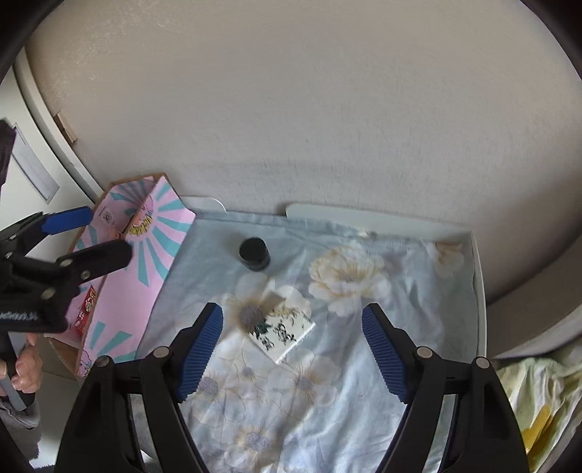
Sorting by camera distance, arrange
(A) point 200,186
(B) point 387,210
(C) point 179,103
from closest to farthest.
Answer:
1. (C) point 179,103
2. (B) point 387,210
3. (A) point 200,186

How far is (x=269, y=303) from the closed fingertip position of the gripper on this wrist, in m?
0.14

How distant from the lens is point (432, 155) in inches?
6.96

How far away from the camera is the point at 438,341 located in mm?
202

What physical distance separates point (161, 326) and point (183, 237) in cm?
14.5

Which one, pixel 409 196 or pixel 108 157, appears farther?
pixel 108 157

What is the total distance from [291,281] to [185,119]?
236mm

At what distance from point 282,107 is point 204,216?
0.23 m

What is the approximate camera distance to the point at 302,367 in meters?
0.22

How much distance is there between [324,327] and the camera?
0.785ft

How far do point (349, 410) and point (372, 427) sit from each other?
35 mm

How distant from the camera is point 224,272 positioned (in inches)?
11.58

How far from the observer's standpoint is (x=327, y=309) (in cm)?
25.1

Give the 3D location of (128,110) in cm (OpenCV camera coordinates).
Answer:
(-21.7, -18.4, 19.7)

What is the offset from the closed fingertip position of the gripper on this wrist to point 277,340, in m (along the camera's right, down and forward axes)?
(-0.015, 0.061, 0.091)

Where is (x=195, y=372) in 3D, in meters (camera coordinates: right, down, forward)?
(-0.038, 0.050, 0.074)

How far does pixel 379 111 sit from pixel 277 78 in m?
0.10

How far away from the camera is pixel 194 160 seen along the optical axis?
0.27 meters

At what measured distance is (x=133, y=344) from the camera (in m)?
0.24

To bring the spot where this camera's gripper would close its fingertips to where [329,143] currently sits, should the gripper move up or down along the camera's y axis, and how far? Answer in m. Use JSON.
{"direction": "up", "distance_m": 0.141}

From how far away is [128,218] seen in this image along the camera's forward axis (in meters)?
0.37

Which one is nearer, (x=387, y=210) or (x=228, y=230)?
(x=387, y=210)

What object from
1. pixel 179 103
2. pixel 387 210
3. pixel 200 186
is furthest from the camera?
pixel 200 186

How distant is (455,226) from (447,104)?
167mm

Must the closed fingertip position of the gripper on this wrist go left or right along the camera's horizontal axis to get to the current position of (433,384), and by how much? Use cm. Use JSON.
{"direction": "right", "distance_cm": 4.6}

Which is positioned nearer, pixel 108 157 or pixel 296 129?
pixel 296 129

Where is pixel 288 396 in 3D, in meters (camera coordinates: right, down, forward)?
(-0.002, 0.161, 0.203)
